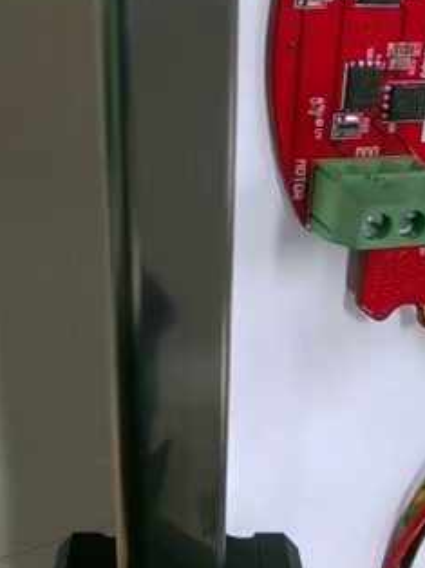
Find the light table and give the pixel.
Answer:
(306, 422)

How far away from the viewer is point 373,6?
109 mm

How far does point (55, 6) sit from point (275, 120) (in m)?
0.039

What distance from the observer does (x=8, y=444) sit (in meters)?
0.117

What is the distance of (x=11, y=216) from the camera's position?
0.102 m

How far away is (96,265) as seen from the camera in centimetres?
11.1

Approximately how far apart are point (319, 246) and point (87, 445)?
0.174 feet

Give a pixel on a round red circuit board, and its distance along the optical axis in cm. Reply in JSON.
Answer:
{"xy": [396, 46], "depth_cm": 11.4}

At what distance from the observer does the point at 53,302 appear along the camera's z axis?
0.110 m

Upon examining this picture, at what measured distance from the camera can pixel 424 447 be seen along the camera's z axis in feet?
0.529

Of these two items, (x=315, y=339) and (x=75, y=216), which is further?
(x=315, y=339)

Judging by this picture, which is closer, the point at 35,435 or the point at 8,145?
the point at 8,145

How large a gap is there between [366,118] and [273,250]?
0.089 ft

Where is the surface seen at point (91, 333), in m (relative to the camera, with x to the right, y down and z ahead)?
(-0.020, 0.008, 0.116)

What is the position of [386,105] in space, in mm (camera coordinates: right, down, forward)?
(29, -30, 118)

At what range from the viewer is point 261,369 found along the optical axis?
13.4 centimetres

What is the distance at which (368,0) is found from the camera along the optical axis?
0.109m
